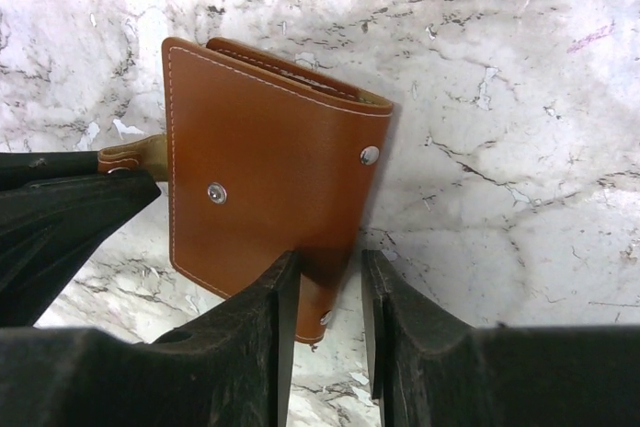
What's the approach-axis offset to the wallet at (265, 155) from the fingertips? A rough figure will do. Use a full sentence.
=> Only counting the approach direction, the wallet at (265, 155) is forward of the fingertip plane by 2cm.
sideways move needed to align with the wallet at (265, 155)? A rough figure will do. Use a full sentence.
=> The arm's lateral step to align the jaws with the wallet at (265, 155) is 2cm to the left.
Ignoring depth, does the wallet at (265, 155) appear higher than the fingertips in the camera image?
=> Yes.
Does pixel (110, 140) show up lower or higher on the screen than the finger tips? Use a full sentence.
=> In the picture, pixel (110, 140) appears higher than the finger tips.
